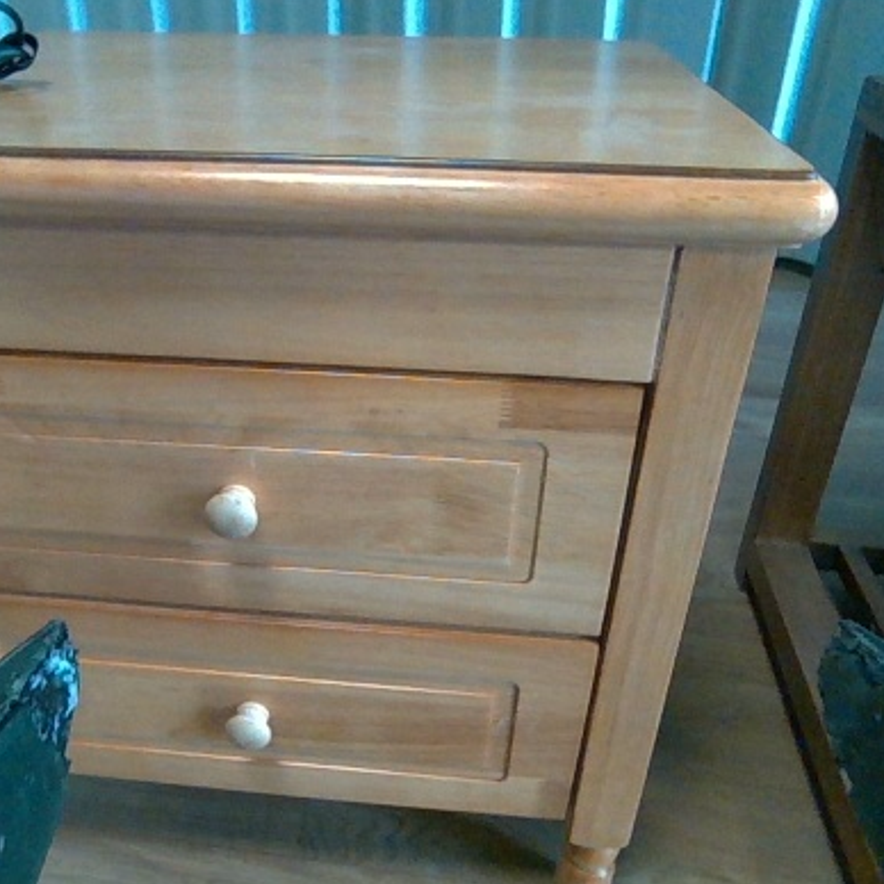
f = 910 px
From the wrist camera's view, on which side of the gripper, right or left, could another object sit without sharing the round pale knob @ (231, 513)'s side?
[a] left
[b] right
=> [b]
Does hugging the right side of the frame give more or less clearance from the round pale knob than hugging the left side?
[a] less
[b] more
=> [b]
